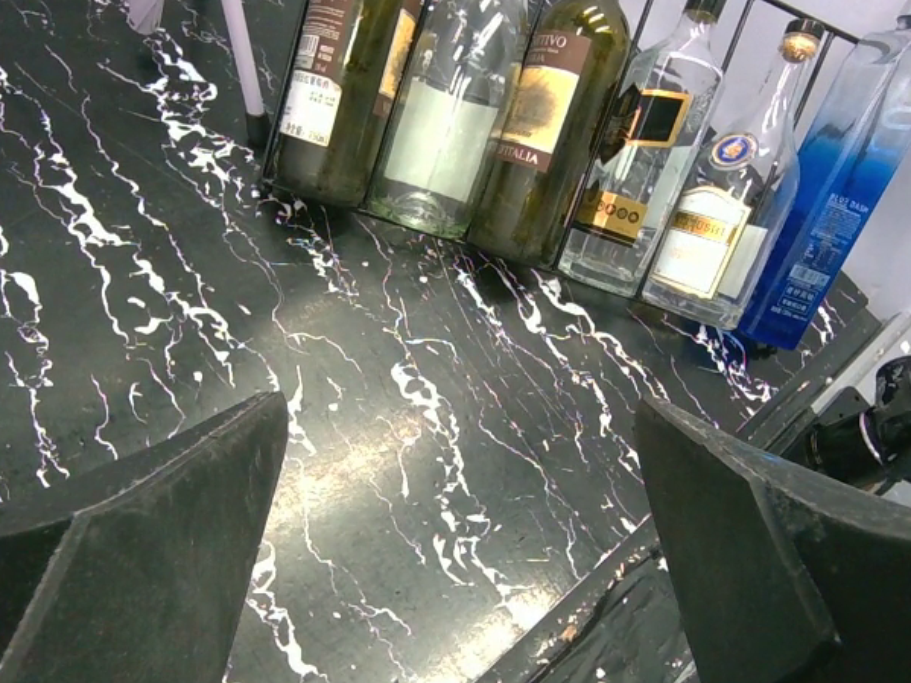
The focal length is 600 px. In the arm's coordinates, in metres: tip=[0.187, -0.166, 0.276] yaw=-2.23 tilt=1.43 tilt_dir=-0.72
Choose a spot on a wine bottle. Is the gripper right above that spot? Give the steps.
Wine bottle: at (581, 41)
Spot straight below the gripper: (308, 577)
Gap right in the picture ≈ 0.124 m
Gap up in the picture ≈ 0.350 m
Picture right, in the arm's axes = (cos(yaw), sin(yaw)) = (cos(-2.23), sin(-2.23)) = (-0.612, -0.790)
Picture up, in the arm's axes = (-sin(yaw), cos(yaw)) = (0.790, -0.612)
Move = gap right · picture right + gap up · picture up = 0.124 · (-0.612, -0.790) + 0.350 · (0.790, -0.612) = (0.201, -0.312) m
Target = tip + move = (0.187, -0.166) + (0.201, -0.312) = (0.388, -0.478) m
Length of the move = √(0.201² + (-0.312)²) = 0.371 m
Lined up (within 0.02 m)? 0.371 ≥ 0.02, so no
